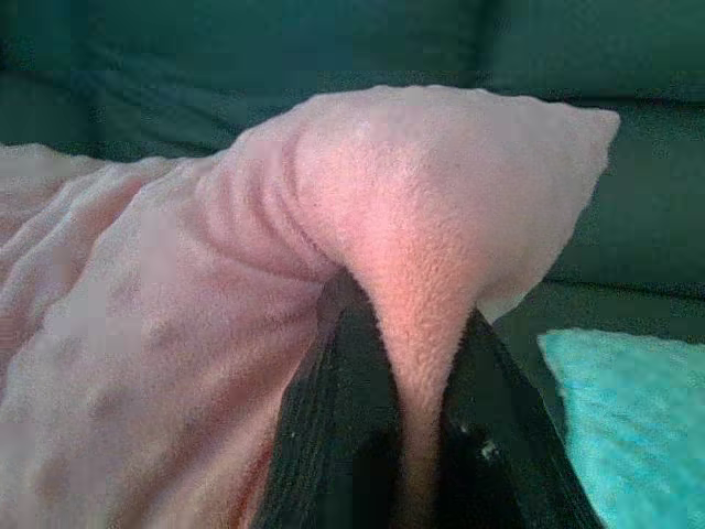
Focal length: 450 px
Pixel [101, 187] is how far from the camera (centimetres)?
It's 15.1 cm away.

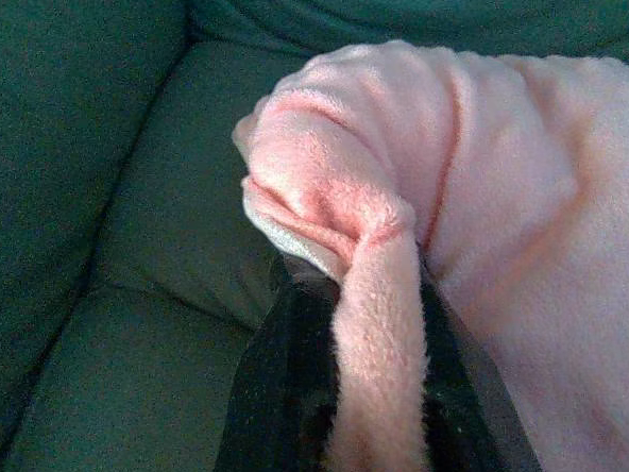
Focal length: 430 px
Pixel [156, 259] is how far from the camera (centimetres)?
It's 27.5 cm away.

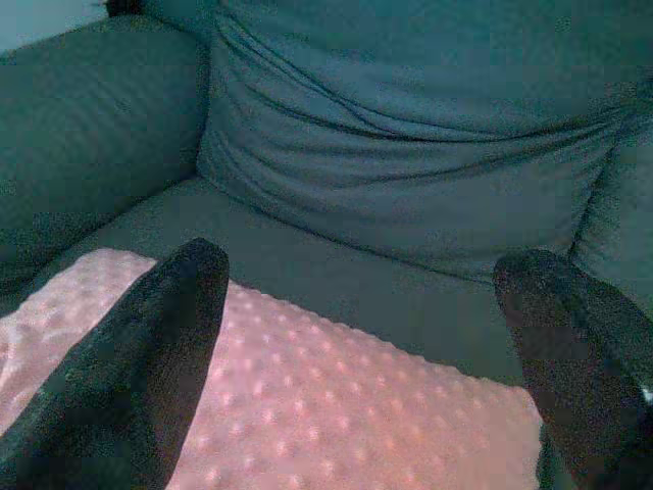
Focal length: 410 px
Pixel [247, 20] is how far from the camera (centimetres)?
It's 48.7 cm away.

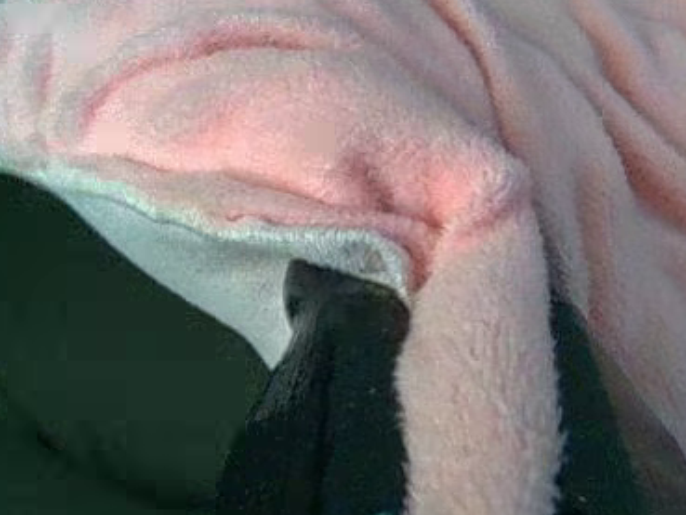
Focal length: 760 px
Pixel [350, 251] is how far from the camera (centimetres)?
It's 7.9 cm away.

